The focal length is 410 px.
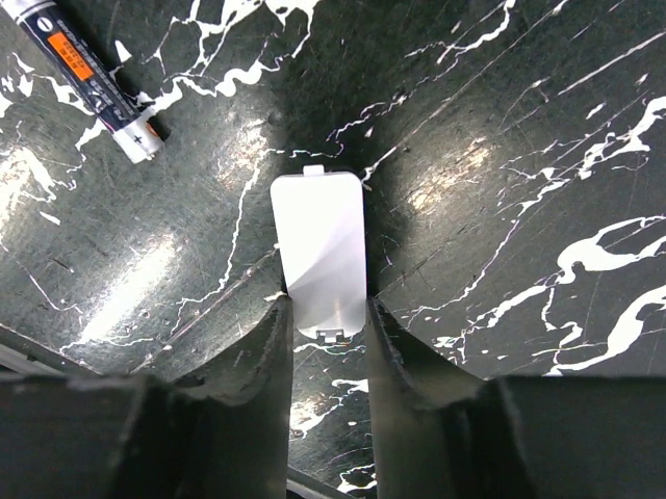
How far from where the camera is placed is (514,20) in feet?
0.32

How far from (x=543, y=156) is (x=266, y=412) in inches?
4.00

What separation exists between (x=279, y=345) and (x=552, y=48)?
10.0 cm

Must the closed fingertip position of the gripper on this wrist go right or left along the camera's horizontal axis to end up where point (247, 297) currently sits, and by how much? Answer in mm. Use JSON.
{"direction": "left", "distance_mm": 31}

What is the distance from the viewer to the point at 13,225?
132 mm

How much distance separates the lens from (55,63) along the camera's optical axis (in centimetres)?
9.5

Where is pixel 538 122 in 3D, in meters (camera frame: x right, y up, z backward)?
(0.055, 0.036, -0.111)

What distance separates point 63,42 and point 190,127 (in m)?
0.03

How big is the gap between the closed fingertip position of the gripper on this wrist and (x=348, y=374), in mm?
42

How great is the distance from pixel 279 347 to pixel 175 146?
0.07 m

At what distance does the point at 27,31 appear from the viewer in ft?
0.30

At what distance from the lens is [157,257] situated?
13.9 centimetres

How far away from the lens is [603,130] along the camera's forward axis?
0.11 metres

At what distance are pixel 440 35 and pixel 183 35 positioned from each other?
0.207 ft

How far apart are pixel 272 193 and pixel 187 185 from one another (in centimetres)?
2.6

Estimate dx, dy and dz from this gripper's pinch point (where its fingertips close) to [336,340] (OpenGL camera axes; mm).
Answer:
(2, -13, -1)

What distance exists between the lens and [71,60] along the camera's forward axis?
0.311 feet

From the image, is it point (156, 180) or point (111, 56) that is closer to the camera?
point (111, 56)

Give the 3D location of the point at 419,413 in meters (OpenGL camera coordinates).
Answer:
(0.010, -0.020, -0.050)

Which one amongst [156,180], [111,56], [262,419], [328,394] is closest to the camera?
[262,419]

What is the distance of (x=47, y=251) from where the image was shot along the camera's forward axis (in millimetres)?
138

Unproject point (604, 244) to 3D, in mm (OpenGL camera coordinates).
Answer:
(89, 3, -134)

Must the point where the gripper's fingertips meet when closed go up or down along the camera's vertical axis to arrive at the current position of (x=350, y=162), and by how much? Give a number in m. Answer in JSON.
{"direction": "up", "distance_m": 0.046}

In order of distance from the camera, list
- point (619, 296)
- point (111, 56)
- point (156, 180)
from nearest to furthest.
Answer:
point (111, 56)
point (156, 180)
point (619, 296)

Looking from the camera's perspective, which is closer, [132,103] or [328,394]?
[132,103]

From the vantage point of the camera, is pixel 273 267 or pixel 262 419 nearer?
pixel 262 419

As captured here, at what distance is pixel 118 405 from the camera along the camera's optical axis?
0.03 metres
